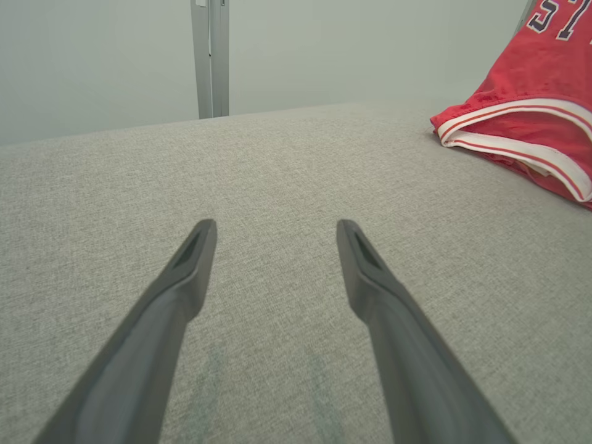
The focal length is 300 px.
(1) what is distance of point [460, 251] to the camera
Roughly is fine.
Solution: 9 in
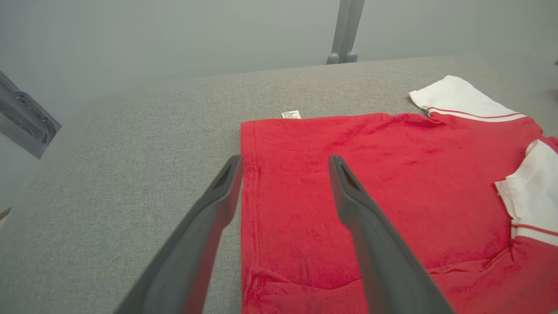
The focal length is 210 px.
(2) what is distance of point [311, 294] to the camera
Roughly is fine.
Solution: 6 in
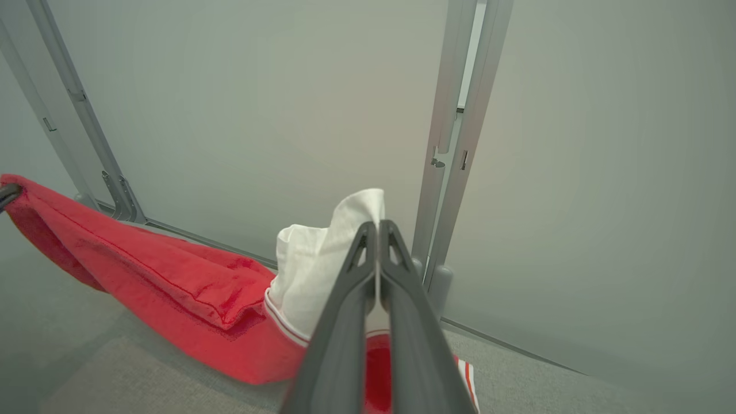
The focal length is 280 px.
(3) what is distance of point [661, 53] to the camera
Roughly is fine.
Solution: 10 in
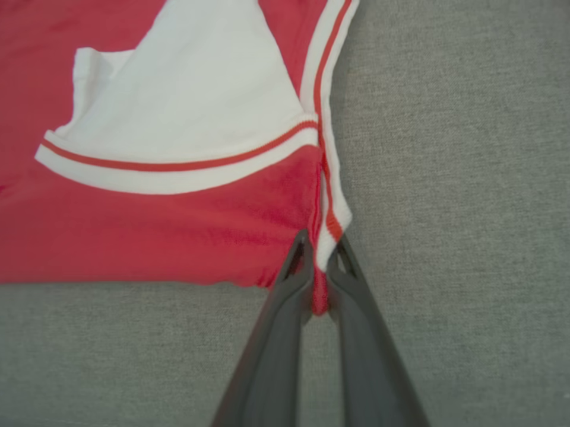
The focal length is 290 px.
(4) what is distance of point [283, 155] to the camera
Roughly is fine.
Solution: 6 in
